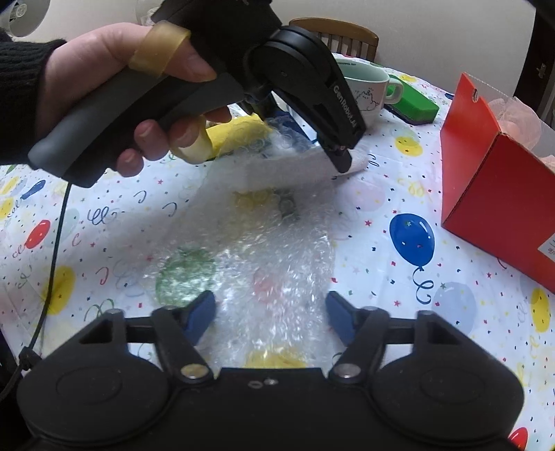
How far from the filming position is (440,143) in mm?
276

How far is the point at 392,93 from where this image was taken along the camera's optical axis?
10.12 inches

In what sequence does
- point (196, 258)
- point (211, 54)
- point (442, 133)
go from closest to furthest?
point (211, 54) < point (196, 258) < point (442, 133)

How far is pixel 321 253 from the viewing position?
0.181m

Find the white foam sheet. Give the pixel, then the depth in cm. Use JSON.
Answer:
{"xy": [295, 170], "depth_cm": 21.5}

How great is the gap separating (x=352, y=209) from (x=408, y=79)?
445 millimetres

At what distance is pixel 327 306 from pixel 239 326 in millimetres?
55

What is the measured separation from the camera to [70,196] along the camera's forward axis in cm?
22.2

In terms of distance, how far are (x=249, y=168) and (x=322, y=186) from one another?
0.216 feet

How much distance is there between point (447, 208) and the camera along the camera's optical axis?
7.46 inches

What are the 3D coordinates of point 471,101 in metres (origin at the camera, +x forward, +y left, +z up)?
(0.173, -0.200, 0.135)

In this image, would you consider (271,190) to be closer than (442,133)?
Yes

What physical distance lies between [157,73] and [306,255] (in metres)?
0.145

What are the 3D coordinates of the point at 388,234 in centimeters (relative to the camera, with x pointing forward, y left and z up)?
(19.1, -9.2, 0.2)

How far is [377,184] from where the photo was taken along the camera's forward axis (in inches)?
8.76

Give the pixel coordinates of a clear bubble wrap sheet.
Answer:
[278, 250]

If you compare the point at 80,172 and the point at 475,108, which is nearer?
the point at 80,172

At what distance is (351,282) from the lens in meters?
0.168

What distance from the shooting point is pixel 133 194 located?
0.218 metres
